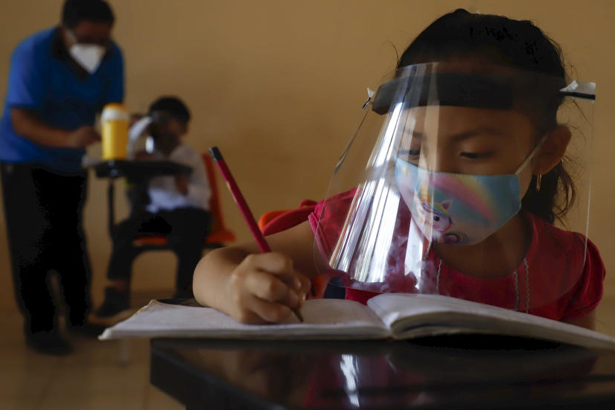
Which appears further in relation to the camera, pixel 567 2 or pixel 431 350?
pixel 567 2

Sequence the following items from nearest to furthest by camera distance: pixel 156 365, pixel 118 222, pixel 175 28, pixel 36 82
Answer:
pixel 156 365 < pixel 36 82 < pixel 118 222 < pixel 175 28

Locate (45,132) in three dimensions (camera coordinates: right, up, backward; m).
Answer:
(-0.99, 0.27, -2.12)

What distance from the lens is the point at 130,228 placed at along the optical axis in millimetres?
2414

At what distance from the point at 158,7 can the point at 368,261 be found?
2830 millimetres

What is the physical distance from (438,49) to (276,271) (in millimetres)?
388

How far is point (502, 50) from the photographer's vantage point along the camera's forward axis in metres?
0.62

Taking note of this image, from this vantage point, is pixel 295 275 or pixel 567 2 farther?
pixel 567 2

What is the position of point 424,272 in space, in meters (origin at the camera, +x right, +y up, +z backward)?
(0.11, -0.07, -0.54)

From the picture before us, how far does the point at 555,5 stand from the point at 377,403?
375cm

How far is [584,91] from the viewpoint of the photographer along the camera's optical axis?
1.84ft

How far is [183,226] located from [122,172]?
1.27 ft

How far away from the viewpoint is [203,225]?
243 centimetres

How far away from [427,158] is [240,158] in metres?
2.67

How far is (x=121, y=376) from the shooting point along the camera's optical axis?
189 centimetres

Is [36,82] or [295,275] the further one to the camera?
[36,82]

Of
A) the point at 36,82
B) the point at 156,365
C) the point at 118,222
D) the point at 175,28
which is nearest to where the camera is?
the point at 156,365

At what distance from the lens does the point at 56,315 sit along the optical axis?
2197 mm

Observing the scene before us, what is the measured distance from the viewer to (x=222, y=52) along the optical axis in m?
3.09

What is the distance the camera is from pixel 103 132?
7.10 feet

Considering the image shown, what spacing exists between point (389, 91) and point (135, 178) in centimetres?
197

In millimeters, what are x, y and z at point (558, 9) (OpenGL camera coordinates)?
(1551, 1209, -3462)

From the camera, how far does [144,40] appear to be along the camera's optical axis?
2.99 meters
